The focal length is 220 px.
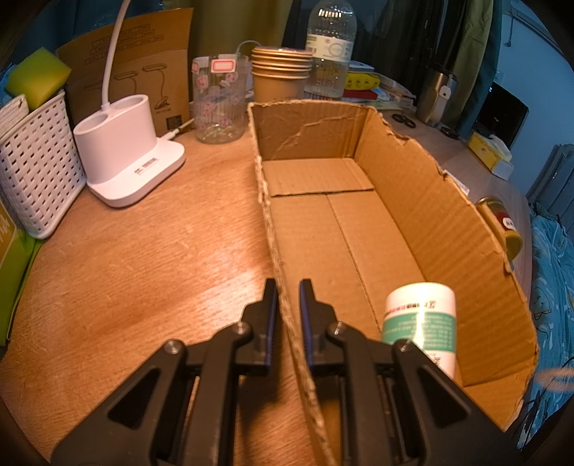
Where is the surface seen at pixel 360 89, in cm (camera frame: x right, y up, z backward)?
(15.9, 30.2, -37.4)

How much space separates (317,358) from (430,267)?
0.410ft

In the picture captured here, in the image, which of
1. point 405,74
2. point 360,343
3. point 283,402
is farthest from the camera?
point 405,74

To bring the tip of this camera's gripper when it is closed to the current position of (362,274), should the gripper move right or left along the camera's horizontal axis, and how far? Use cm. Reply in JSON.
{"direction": "right", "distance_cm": 5.4}

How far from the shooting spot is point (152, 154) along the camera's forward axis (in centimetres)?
19.3

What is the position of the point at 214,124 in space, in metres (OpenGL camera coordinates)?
(-0.078, 0.119, -0.214)

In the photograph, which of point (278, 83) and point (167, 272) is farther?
point (278, 83)

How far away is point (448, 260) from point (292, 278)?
112 mm

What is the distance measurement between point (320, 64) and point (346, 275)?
24.9 centimetres

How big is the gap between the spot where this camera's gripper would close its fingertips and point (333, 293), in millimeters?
32

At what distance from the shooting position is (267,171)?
8.04 inches

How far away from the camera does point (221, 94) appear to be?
0.190 metres

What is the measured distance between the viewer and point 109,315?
103 millimetres

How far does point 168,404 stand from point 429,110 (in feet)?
2.029

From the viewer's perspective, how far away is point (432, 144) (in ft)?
1.120

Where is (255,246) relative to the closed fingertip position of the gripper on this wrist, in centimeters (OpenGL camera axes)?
(-2.0, 2.5, -2.3)

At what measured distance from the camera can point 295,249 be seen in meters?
0.155

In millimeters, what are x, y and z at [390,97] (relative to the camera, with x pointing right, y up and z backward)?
(278, 354, -452)

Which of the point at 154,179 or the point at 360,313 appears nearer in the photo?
the point at 360,313

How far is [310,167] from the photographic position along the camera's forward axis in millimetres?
213

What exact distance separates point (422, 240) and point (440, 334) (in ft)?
0.306

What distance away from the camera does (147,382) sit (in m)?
0.048

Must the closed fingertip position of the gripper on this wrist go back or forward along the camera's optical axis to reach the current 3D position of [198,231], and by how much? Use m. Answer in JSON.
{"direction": "forward", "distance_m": 0.025}

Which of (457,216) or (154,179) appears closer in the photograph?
(457,216)

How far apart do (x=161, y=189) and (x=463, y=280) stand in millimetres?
254

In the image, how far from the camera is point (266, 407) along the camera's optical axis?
0.296ft

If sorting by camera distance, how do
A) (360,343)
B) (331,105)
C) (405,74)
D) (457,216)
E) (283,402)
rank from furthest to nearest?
(405,74), (331,105), (457,216), (283,402), (360,343)
